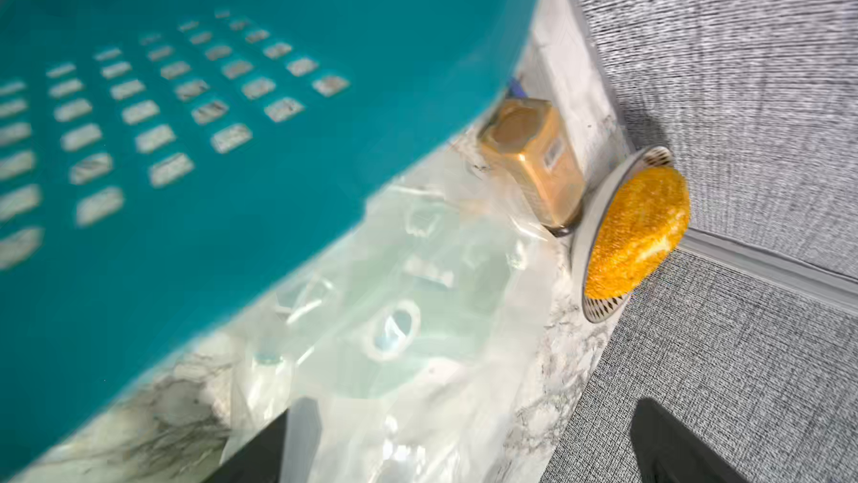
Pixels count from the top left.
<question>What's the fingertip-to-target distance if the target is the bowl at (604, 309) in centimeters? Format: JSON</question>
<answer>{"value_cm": 36.2}</answer>
